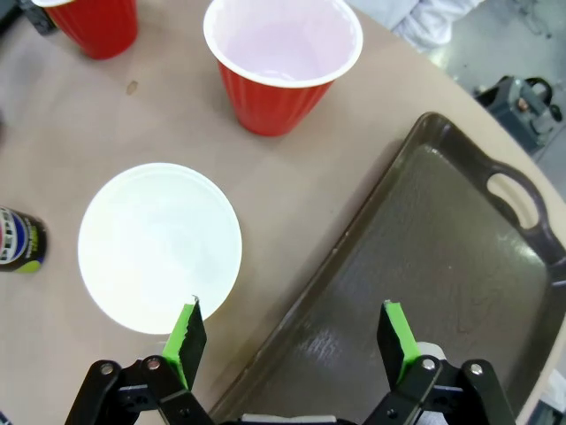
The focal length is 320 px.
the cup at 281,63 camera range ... 25.8 cm
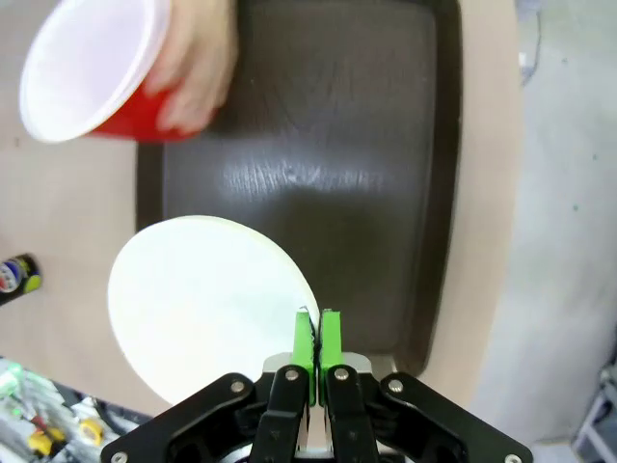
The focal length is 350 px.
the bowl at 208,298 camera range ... 15.2 cm
